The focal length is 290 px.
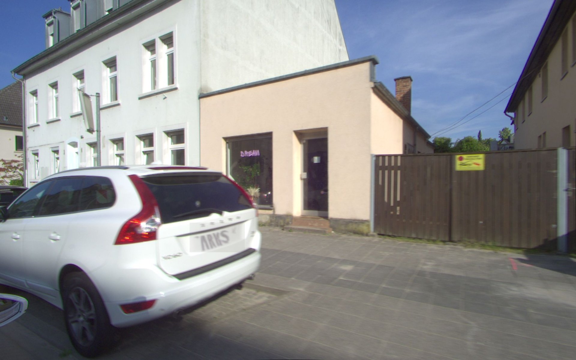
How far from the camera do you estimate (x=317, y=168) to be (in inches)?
366

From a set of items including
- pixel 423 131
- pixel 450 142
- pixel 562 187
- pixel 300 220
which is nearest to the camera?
pixel 562 187

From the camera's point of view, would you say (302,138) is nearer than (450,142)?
Yes

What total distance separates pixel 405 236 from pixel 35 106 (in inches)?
829

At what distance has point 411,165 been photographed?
6139 mm

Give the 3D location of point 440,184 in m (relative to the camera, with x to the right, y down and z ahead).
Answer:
(3.02, -0.02, 5.86)

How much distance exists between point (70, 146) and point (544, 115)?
21.9 m

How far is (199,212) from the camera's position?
2662 mm

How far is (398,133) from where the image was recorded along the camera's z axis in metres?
9.03

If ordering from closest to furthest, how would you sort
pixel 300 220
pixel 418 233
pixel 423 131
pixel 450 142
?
pixel 418 233 → pixel 300 220 → pixel 423 131 → pixel 450 142

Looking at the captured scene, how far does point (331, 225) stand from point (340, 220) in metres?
0.28

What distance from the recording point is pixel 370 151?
21.6 ft

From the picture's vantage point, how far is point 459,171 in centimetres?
587

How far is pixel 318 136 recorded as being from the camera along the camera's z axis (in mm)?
7695

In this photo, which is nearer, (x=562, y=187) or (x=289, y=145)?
(x=562, y=187)

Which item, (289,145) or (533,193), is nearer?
(533,193)

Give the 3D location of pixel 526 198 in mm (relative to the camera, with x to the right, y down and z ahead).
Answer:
(4198, 211, 5179)

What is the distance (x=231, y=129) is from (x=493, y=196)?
6.67 metres

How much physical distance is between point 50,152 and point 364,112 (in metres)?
17.1

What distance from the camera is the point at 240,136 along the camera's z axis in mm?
8724

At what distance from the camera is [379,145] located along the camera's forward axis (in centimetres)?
715

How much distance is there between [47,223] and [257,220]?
208cm

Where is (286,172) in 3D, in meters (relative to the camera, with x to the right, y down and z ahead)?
(-0.06, -0.33, 7.79)
